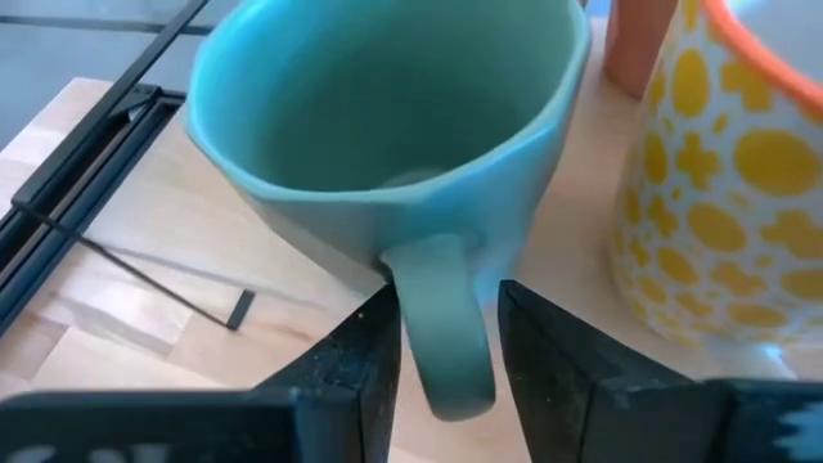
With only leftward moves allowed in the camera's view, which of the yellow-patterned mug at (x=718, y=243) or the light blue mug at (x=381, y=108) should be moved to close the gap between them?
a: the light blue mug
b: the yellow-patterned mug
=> b
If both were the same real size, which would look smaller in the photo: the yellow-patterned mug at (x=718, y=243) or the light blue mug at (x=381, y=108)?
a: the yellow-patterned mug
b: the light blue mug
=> b
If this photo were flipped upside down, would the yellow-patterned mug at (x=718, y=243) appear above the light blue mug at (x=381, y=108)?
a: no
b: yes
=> b
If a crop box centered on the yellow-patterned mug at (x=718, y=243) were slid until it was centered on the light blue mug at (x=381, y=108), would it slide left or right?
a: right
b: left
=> b
